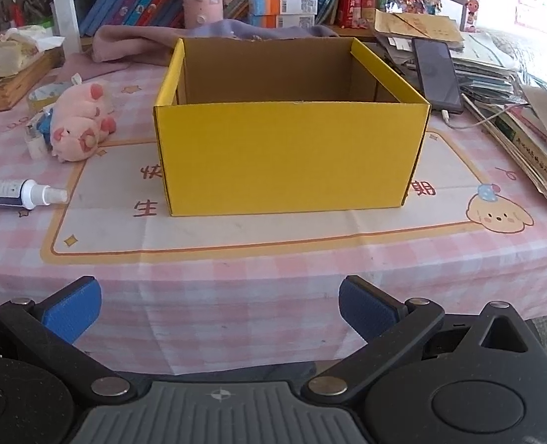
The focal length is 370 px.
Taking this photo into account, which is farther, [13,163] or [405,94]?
[13,163]

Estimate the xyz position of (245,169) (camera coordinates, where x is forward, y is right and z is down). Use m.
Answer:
(0.322, -0.025, -0.046)

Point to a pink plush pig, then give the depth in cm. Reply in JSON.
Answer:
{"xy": [80, 129], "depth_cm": 38.7}

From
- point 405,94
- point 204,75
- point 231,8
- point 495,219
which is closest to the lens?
point 405,94

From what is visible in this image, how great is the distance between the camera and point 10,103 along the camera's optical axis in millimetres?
523

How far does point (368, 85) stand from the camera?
0.424 meters

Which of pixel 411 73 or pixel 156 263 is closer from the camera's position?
pixel 156 263

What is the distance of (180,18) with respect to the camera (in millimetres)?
740

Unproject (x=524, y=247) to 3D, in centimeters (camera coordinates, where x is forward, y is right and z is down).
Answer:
(34.6, 28.5, 3.5)

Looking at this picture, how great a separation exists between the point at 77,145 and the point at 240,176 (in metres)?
0.216

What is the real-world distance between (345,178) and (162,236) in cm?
18.0

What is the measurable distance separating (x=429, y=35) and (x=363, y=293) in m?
0.676

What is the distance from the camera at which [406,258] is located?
33.1 centimetres

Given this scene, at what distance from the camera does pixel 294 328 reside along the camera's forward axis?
35.9 centimetres

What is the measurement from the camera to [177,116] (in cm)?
27.7

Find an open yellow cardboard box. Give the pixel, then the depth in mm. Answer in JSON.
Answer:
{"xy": [290, 154], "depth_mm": 317}

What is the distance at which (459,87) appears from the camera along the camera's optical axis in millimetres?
584

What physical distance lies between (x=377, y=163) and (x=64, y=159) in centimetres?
36.4

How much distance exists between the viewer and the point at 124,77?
618 mm

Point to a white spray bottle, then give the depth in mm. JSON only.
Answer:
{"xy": [21, 194], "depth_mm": 321}

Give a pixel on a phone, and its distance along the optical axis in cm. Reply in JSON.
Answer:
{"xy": [436, 75], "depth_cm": 56.5}
